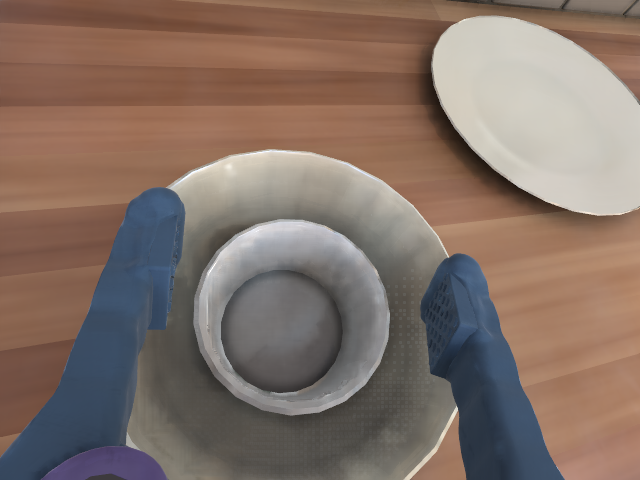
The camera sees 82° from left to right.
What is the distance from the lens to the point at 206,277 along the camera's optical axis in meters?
0.152

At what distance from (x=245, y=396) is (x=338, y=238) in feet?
0.259

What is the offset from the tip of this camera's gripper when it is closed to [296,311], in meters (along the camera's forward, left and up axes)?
(0.062, 0.010, -0.032)

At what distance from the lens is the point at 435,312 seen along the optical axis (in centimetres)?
12.9

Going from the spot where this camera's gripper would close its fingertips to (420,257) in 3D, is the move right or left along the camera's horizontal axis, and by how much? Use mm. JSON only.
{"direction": "right", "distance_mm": 52}

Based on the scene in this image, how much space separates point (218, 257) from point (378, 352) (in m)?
0.079

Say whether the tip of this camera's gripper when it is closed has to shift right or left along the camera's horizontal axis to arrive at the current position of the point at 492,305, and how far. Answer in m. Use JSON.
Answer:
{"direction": "right", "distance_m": 0.058}

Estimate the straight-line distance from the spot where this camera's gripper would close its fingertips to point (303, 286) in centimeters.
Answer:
7.2

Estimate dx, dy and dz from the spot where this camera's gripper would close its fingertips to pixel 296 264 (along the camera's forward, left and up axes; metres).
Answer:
(0.066, 0.010, -0.007)

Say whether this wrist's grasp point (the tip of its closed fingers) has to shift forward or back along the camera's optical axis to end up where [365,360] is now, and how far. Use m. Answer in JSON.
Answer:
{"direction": "forward", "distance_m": 0.023}

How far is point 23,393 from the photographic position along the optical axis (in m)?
0.174

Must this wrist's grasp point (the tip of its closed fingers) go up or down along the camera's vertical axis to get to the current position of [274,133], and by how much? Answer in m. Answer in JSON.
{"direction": "up", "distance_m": 0.085}

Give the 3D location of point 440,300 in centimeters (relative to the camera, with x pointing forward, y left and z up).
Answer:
(12.5, -4.1, -2.0)

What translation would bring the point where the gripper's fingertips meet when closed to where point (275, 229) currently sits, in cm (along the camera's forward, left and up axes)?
(3.6, 1.8, 1.1)

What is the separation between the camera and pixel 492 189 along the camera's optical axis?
0.987 ft

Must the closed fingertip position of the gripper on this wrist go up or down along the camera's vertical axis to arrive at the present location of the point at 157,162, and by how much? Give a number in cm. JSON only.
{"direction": "up", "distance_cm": 5.7}

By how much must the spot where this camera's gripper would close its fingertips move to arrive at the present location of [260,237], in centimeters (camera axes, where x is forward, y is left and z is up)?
(3.7, 2.5, 0.7)

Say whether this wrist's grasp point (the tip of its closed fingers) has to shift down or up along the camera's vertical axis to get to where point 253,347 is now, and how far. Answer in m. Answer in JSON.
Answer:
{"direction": "down", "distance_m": 0.048}

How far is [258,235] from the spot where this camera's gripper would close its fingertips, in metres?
0.043

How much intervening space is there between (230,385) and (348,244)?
7.9 cm
